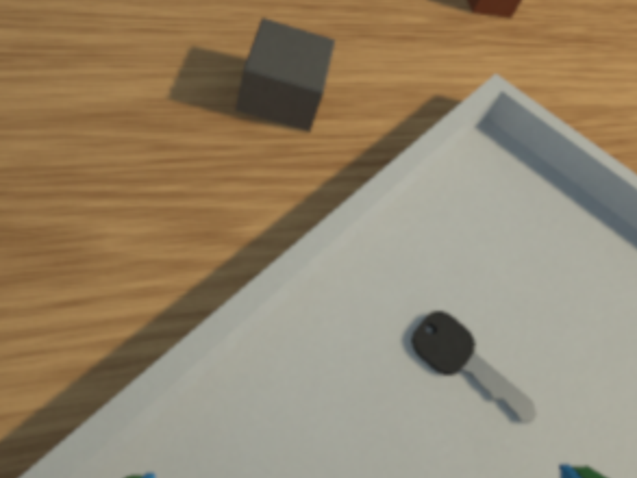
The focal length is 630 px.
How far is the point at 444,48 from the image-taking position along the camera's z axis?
0.980 ft

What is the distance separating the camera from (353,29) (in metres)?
0.29

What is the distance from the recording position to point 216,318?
17.5 cm

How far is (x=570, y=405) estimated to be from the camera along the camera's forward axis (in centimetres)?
20.5

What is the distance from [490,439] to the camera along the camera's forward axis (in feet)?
0.63

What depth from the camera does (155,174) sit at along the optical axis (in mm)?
219

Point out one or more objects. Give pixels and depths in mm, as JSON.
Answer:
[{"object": "tray", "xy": [420, 459], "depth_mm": 184}, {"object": "key", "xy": [461, 357], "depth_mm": 202}, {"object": "block", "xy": [285, 74], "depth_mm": 228}]

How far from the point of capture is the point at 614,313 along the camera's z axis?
9.06 inches

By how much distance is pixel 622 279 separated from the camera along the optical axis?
0.789 ft
